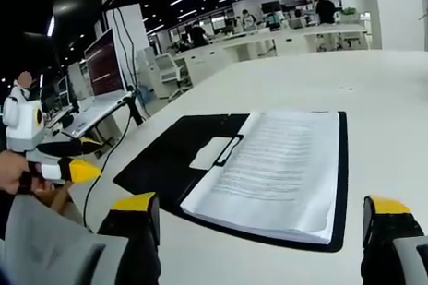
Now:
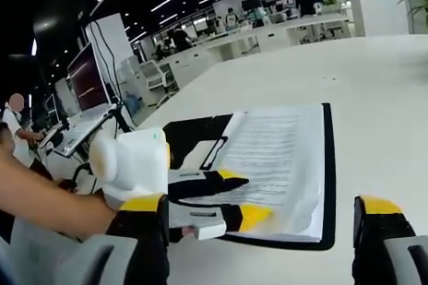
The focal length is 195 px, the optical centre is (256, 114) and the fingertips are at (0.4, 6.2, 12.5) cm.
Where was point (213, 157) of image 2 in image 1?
[228, 153]
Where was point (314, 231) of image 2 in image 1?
[323, 233]
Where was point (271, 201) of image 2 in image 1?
[283, 199]
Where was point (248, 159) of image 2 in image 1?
[263, 157]
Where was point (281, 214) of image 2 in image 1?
[293, 212]
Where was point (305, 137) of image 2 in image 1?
[320, 142]
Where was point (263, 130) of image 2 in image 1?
[279, 131]
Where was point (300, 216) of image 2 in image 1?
[311, 217]
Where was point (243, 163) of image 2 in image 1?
[258, 161]
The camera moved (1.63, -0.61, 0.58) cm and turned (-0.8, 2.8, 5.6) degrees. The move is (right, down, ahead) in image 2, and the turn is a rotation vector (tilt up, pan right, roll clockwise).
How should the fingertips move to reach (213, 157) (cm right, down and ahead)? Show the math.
In image 1: (228, 153)
Lens distortion: small
With the camera's turn undone = (228, 153) rotated by (0.8, -2.8, -5.6) degrees = (222, 153)
Parallax in x = 222 − 213 = 9 px, too small to triangulate
Depth by eye ≈ 35.2 cm
Right of the camera ≈ -8.1 cm
Down from the camera ≈ 7.9 cm
From the fingertips = (right, down, depth) − fingertips = (-8.1, 7.9, 35.2) − (0.4, 6.2, 12.5) = (-8.5, 1.7, 22.7) cm
Between the fingers? no
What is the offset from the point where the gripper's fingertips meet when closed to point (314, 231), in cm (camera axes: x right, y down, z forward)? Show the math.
In image 1: (323, 233)
Lens distortion: too large to triangulate
Depth by eye ≈ 17.6 cm
Right of the camera ≈ 6.2 cm
Down from the camera ≈ 12.6 cm
From the fingertips = (right, down, depth) − fingertips = (6.2, 12.6, 17.6) − (0.4, 6.2, 12.5) = (5.8, 6.4, 5.1) cm
Between the fingers? no
